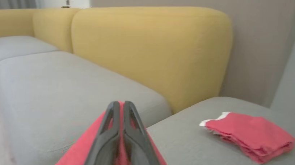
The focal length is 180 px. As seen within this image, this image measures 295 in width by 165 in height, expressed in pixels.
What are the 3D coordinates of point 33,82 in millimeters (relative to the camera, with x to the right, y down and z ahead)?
(-513, -3, 737)

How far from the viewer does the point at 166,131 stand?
0.473m

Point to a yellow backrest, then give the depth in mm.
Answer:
[150,47], 827 mm

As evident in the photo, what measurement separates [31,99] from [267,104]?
3.354 ft

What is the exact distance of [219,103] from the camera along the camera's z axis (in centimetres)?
68.6

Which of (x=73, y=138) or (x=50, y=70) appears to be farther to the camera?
(x=50, y=70)

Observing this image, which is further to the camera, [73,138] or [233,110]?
[233,110]

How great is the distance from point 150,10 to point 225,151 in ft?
2.323

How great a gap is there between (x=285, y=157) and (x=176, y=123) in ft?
0.822

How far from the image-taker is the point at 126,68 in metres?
0.973

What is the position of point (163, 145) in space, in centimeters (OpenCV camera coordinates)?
(3.9, 14.9, 42.0)

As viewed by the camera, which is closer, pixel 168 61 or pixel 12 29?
pixel 168 61

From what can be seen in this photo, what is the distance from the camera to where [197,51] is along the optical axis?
2.313 ft

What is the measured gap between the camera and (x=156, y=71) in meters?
0.826

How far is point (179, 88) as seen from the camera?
0.767 m

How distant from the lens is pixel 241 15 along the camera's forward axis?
2.793 ft

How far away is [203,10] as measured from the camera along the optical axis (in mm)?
751

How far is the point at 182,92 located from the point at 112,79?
0.328 m
